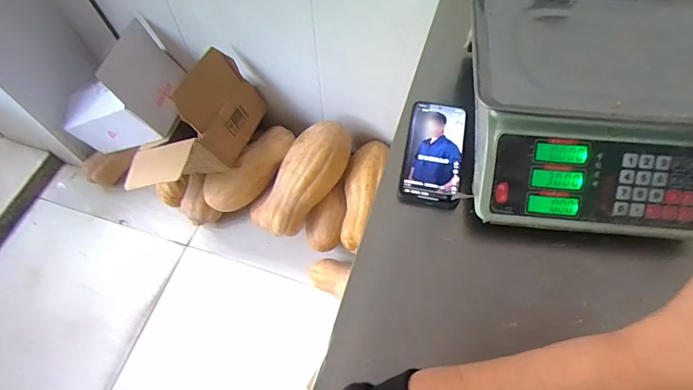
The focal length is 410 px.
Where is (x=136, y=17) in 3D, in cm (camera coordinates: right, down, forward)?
(-58.2, -49.1, 113.5)

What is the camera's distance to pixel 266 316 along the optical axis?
148.8cm

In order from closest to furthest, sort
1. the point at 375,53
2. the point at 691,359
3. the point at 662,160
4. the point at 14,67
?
the point at 691,359 → the point at 662,160 → the point at 375,53 → the point at 14,67

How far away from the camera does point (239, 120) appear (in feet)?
3.876

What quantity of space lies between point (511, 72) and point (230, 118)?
0.861 m

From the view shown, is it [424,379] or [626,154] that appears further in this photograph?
[626,154]

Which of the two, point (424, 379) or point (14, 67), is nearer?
point (424, 379)

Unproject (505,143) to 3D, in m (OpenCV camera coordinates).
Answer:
(0.183, -0.059, 0.471)

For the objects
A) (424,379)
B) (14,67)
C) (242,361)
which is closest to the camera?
(424,379)

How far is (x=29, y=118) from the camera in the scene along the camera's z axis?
4.173 ft

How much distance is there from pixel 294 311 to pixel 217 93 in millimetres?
842

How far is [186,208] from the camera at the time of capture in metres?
1.290

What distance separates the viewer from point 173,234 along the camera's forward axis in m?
1.383

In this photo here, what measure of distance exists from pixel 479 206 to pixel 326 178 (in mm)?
724

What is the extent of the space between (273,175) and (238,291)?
0.490m

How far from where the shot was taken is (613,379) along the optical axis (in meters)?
0.179

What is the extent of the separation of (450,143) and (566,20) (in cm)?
20.4

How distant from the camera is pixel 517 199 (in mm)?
480

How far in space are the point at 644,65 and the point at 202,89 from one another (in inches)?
37.64

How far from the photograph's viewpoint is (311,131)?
1.170m

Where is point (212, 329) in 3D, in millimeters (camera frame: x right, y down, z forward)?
(-454, 456, 1388)

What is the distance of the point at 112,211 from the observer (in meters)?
1.386

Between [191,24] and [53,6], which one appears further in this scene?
[53,6]
